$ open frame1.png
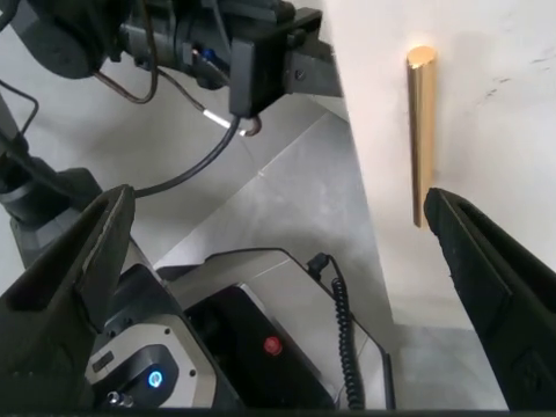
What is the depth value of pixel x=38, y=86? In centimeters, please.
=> 65
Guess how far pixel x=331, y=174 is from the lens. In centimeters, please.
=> 97
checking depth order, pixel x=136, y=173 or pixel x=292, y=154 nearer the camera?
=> pixel x=136, y=173
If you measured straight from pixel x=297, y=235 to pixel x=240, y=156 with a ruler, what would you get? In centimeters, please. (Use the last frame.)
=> 26
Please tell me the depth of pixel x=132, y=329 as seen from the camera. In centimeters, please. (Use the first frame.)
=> 55
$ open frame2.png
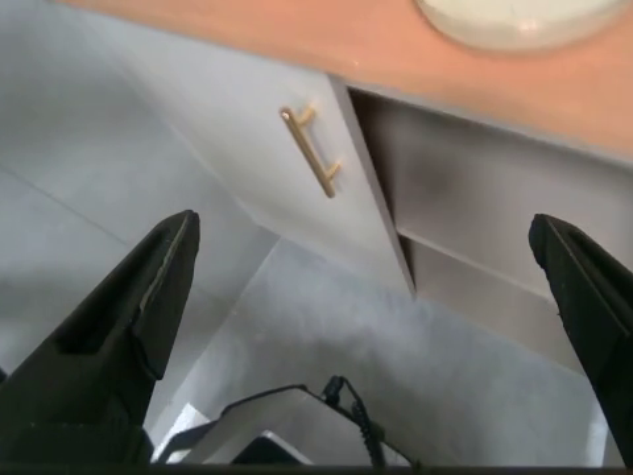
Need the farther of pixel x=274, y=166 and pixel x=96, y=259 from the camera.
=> pixel x=96, y=259
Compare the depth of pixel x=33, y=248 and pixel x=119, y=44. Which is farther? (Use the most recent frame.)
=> pixel x=33, y=248
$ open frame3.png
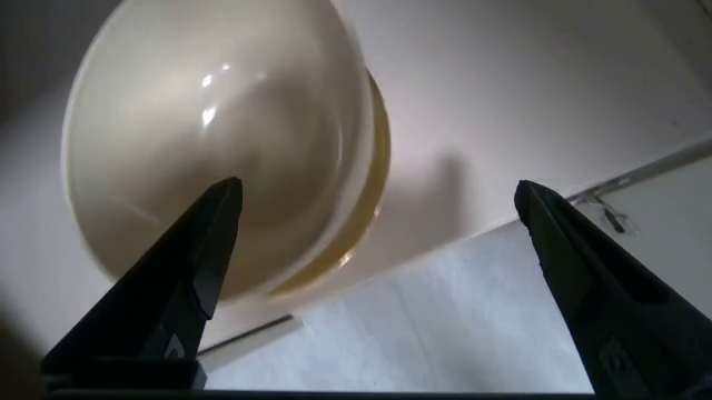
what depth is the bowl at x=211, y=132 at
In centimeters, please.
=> 19
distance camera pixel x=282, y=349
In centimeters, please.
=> 64
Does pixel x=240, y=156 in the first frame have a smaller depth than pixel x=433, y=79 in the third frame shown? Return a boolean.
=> false
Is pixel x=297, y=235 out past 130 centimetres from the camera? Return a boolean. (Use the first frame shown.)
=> false
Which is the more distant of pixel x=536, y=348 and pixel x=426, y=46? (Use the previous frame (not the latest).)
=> pixel x=536, y=348
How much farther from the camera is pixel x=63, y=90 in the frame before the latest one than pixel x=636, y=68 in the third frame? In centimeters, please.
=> 47
